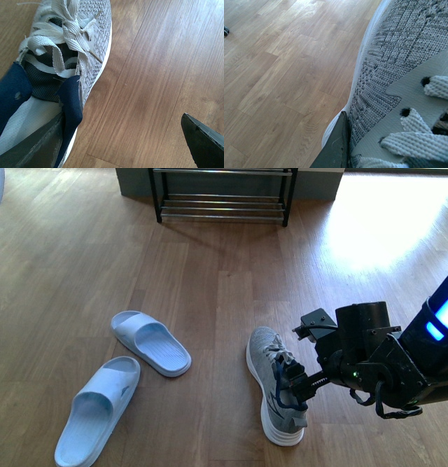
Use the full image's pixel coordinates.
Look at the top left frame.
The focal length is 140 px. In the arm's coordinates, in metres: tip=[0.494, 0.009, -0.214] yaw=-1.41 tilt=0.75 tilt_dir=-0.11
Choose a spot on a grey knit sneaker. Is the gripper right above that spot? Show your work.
Grey knit sneaker: at (97, 33)
Where the gripper would land: (98, 114)
Error right in the picture ≈ -0.016 m
Error up in the picture ≈ 0.082 m
Picture right, in the arm's axes = (cos(yaw), sin(yaw)) = (cos(-1.41), sin(-1.41)) = (0.160, -0.987)
Picture up, in the arm's axes = (-sin(yaw), cos(yaw)) = (0.987, 0.160)
Move = error right · picture right + error up · picture up = -0.016 · (0.160, -0.987) + 0.082 · (0.987, 0.160) = (0.078, 0.029) m
Goal = tip + move = (0.494, 0.009) + (0.078, 0.029) = (0.572, 0.038) m
Length of the move = √(0.078² + 0.029²) = 0.083 m
Lined up (within 0.02 m)? 0.083 ≥ 0.02, so no
